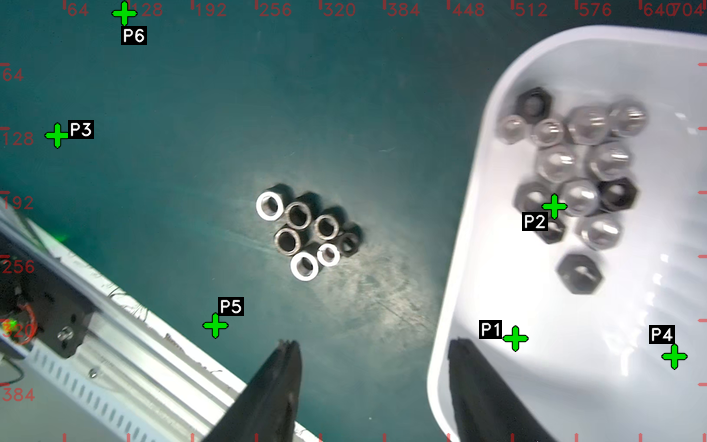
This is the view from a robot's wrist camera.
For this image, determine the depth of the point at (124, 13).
25 centimeters

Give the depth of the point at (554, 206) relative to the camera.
20 centimeters

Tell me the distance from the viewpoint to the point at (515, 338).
23 centimeters

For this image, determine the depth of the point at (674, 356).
19 centimeters

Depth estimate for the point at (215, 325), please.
29 centimeters

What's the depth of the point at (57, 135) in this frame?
29 centimeters

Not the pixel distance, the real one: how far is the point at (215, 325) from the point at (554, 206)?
31 centimeters

